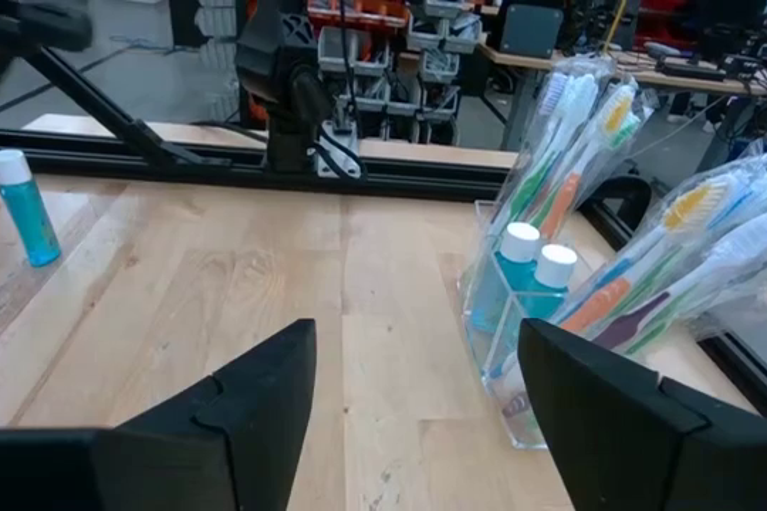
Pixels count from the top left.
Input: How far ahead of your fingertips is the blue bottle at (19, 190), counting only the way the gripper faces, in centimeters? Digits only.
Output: 24.1
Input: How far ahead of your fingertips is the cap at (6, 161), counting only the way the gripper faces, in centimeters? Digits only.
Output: 23.9
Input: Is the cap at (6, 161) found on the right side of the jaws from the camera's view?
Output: No.
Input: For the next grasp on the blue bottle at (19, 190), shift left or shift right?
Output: left
